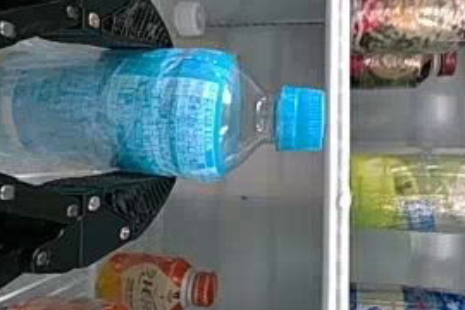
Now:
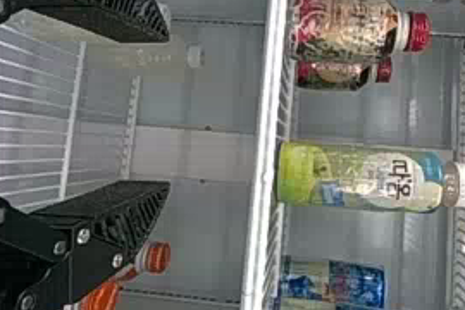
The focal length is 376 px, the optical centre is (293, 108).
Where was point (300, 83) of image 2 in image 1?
[351, 83]
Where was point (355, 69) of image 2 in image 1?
[415, 63]
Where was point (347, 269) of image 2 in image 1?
[424, 297]
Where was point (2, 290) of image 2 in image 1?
on the gripper
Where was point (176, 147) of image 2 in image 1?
hidden
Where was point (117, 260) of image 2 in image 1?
on the gripper
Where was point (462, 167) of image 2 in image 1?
out of view
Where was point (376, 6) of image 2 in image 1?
out of view
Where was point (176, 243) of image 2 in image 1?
[220, 267]
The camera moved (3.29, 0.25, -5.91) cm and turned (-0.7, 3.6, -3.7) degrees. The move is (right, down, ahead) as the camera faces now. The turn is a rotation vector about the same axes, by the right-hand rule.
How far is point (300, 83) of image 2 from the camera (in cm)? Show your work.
In image 1: (351, 83)
Lens distortion: small
Without the rotation = (351, 83) rotated by (0.7, -3.6, 3.7) degrees = (329, 82)
Parallax in x = 329 - 300 = 29 px
Pixels from centre = 329 - 293 = 36 px
Depth = (focal length * move right - pixels from centre * move ahead) / parallax = (376 * 3.29 - 36 * (-5.91)) / 29 = (1237.04 - (-212.76)) / 29 = 1449.8 / 29 = 50.0 cm
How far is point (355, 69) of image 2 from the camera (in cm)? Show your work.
In image 1: (415, 63)
Lens distortion: small
Without the rotation = (415, 63) rotated by (0.7, -3.6, 3.7) degrees = (392, 66)
Parallax in x = 392 - 355 = 37 px
Pixels from centre = 392 - 293 = 99 px
Depth = (focal length * move right - pixels from centre * move ahead) / parallax = (376 * 3.29 - 99 * (-5.91)) / 37 = (1237.04 - (-585.09)) / 37 = 1822.13 / 37 = 49.2 cm
